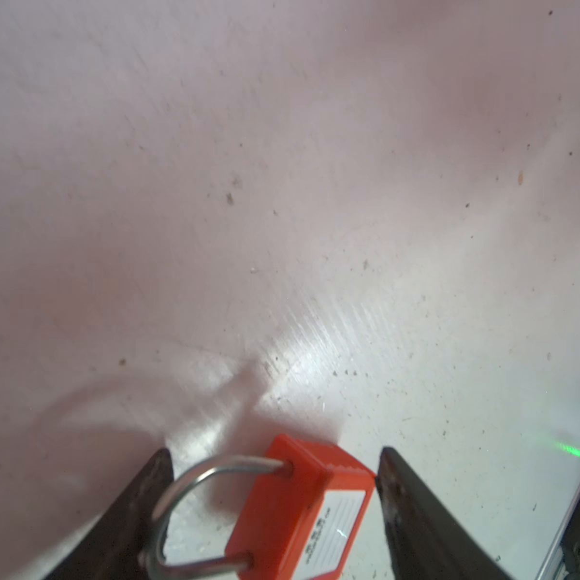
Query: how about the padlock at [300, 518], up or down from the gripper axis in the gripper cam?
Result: Down from the camera's view.
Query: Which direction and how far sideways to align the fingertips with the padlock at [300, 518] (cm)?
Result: 0.8 centimetres to the right or so.
